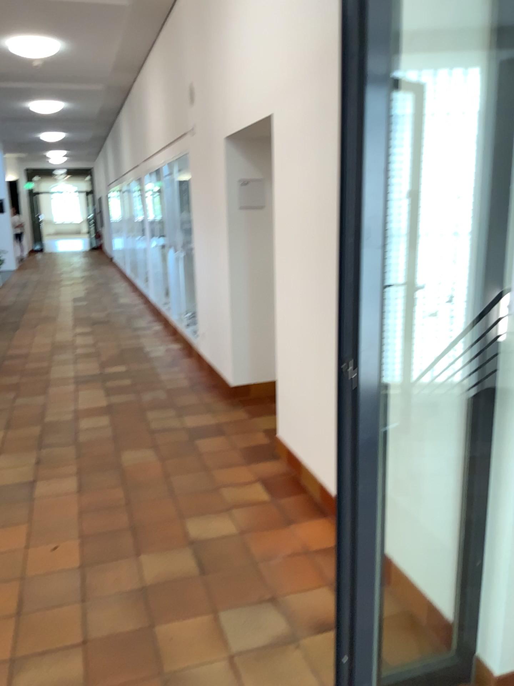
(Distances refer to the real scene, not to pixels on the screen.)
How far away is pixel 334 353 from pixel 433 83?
0.96 metres

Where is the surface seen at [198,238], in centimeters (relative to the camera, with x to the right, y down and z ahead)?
(-49, -83, 488)

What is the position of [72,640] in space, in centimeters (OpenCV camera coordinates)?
(-70, 116, 217)

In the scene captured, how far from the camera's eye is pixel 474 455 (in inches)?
66.4

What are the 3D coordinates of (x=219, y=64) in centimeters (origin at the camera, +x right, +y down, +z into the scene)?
(-26, -196, 411)

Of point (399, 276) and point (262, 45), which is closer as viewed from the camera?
point (399, 276)

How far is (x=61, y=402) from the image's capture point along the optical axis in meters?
4.91

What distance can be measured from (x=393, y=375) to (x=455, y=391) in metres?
0.43

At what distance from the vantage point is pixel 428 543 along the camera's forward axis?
207 cm

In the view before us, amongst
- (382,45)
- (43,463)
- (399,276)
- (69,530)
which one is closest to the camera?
(382,45)

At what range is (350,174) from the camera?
1411mm

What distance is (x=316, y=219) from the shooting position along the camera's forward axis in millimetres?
2875

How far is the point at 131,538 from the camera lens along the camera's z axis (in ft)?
9.35

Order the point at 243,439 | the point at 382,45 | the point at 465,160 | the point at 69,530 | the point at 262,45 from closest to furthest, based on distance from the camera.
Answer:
the point at 382,45 → the point at 465,160 → the point at 69,530 → the point at 262,45 → the point at 243,439

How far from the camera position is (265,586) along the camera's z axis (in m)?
2.47

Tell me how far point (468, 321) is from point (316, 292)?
4.32 ft

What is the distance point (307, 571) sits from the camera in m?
2.59

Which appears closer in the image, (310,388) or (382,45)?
(382,45)

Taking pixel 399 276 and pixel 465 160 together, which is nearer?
pixel 465 160

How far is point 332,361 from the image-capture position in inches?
108

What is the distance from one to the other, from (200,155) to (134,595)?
342 centimetres

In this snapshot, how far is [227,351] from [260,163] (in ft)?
5.03

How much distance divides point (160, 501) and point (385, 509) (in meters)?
1.39
